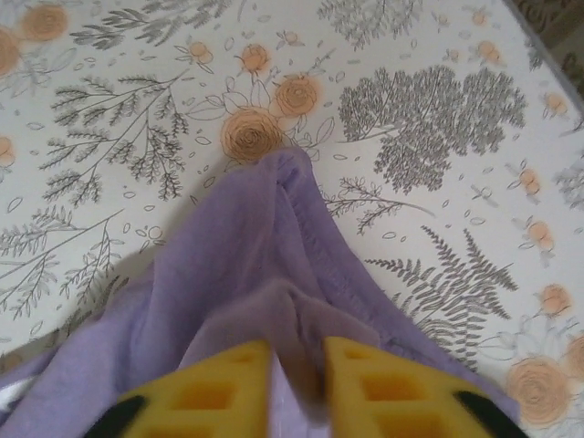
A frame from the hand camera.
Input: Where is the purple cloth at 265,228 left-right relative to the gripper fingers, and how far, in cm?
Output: Roughly 1.6 cm to the left for the purple cloth at 265,228.
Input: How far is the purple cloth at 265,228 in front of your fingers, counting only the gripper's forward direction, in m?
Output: About 0.101 m, forward only.
